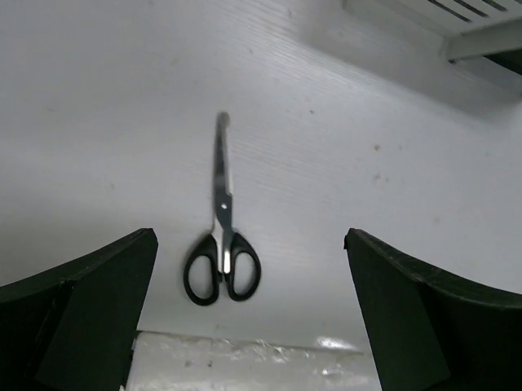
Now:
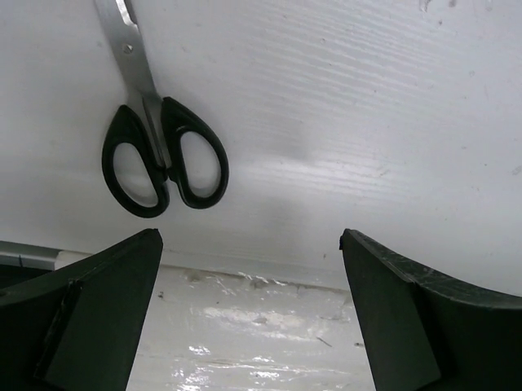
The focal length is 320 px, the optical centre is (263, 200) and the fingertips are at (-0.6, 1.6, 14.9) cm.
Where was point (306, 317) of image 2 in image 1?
[311, 376]
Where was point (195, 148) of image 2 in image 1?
[243, 261]
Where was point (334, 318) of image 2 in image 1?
[331, 374]
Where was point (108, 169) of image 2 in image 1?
[188, 273]
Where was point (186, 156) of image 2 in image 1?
[236, 266]
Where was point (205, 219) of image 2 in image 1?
[242, 311]
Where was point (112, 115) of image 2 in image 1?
[199, 239]
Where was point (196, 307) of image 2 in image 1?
[235, 371]
